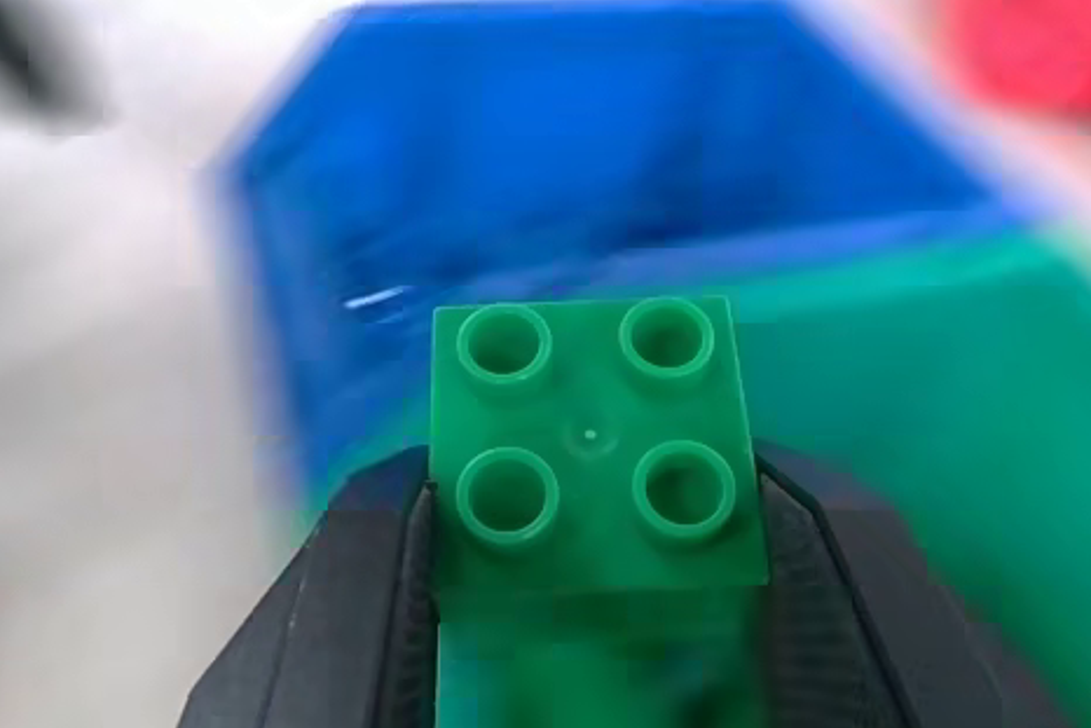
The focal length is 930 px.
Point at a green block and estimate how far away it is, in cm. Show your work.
Location: (591, 466)
Edge pixels: (590, 303), (603, 626)
Size in the image = √((603 − 590)² + (626 − 303)²) = 323 px
Real size ≈ 3.3 cm
Distance = focal length × real size ÷ size in the image = 930 × 3.3 ÷ 323 = 9.5 cm
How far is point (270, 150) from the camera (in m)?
0.229
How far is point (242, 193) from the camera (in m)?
0.234
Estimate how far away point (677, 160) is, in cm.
28.9
